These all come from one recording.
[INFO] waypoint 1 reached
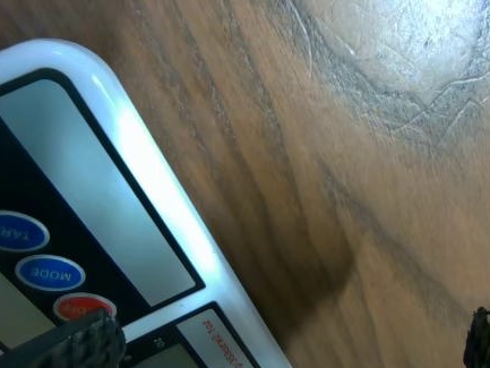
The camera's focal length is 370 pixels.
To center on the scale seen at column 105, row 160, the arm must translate left.
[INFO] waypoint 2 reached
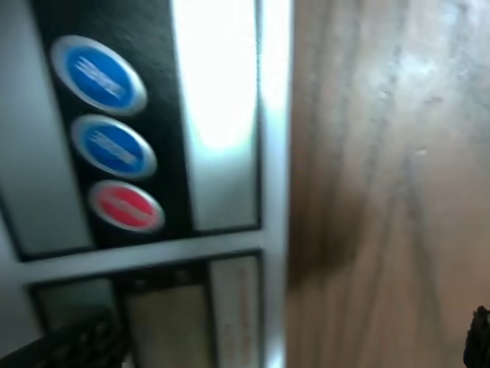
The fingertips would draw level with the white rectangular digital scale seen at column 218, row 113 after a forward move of 1 cm.
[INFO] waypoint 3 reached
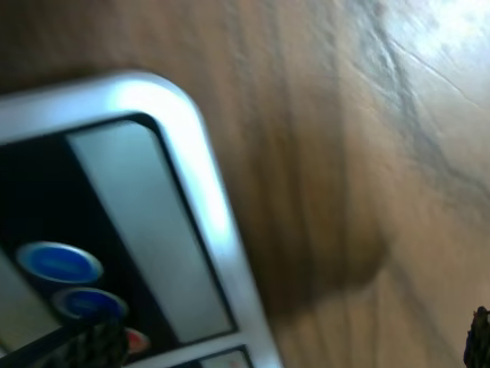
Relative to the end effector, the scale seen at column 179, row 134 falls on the left.
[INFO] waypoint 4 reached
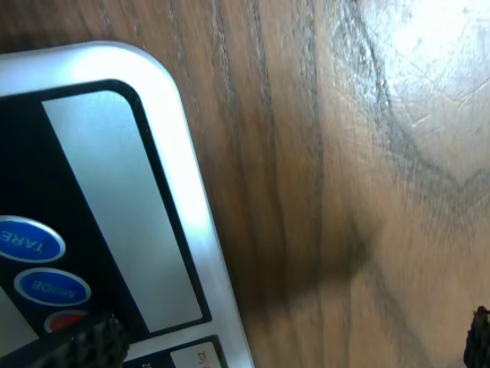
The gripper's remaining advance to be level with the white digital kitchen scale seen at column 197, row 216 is 1 cm.
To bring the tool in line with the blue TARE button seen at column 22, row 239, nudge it left.
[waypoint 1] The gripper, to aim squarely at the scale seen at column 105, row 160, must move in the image up.
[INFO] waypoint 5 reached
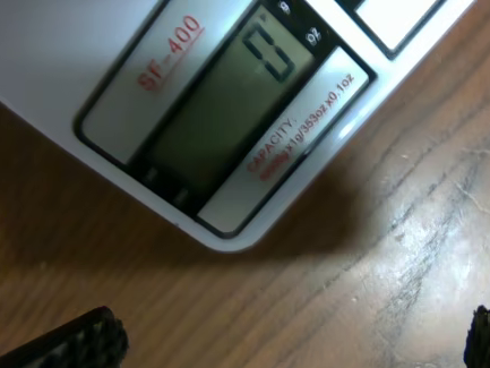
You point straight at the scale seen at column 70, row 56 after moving 6 cm to the left and 6 cm up.
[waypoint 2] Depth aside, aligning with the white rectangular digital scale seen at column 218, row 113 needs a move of 2 cm to the left and 5 cm up.
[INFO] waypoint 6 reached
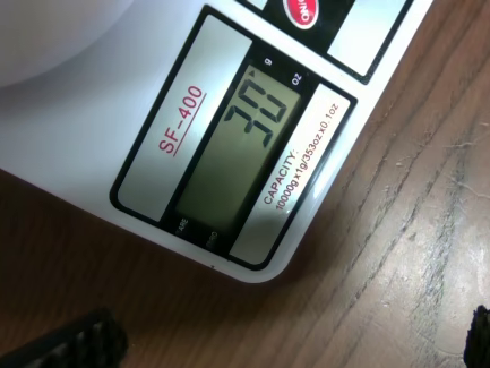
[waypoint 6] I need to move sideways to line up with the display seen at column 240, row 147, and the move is 2 cm to the left.
